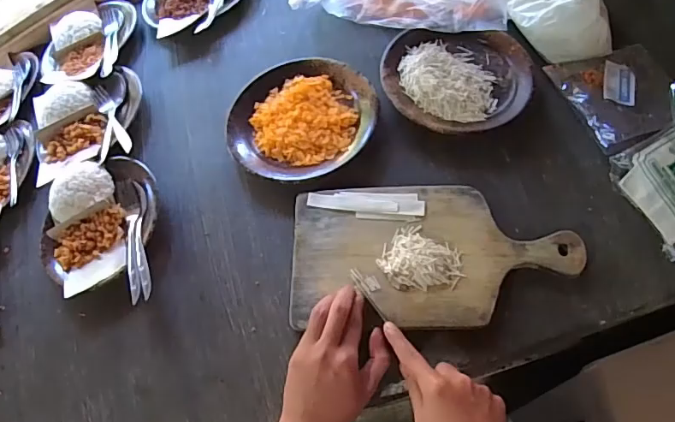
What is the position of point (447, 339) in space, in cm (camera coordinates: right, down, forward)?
(11.5, 12.8, 52.4)

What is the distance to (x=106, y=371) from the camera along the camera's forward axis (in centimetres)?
57.3

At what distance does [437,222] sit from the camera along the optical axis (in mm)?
569

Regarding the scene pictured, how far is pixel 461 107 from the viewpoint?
62.2 cm

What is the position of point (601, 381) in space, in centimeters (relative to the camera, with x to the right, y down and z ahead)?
(33.0, 18.8, 56.4)

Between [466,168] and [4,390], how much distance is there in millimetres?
679

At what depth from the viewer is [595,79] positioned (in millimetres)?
638

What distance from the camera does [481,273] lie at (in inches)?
21.02

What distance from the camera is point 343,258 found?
1.866 ft

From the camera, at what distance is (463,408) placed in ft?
1.33

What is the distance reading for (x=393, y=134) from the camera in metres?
0.66

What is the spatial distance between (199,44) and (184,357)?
1.578ft

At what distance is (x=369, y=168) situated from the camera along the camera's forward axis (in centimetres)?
64.6

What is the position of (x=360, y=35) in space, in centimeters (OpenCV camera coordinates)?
(3.6, -25.4, 72.6)
